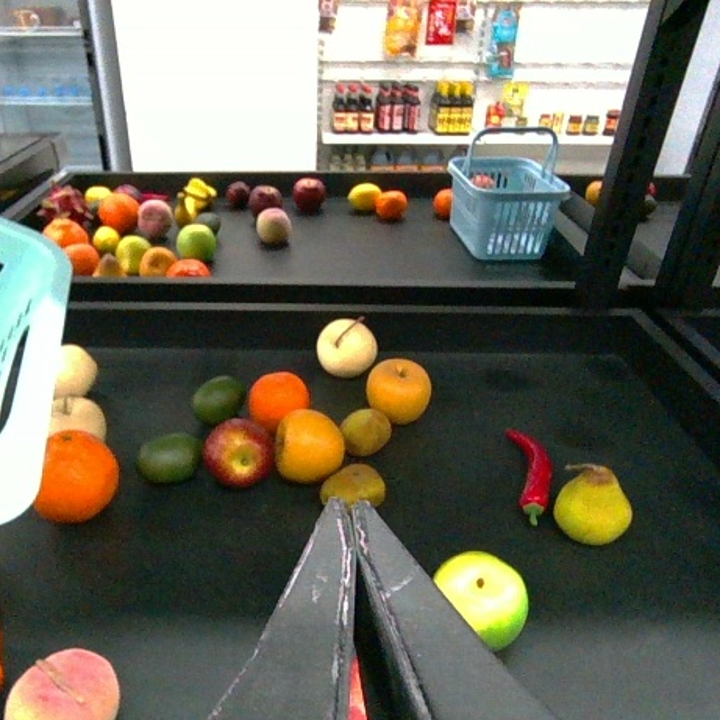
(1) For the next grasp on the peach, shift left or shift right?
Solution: left
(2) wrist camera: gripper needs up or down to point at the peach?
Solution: down
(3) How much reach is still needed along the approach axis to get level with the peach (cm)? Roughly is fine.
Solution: 19
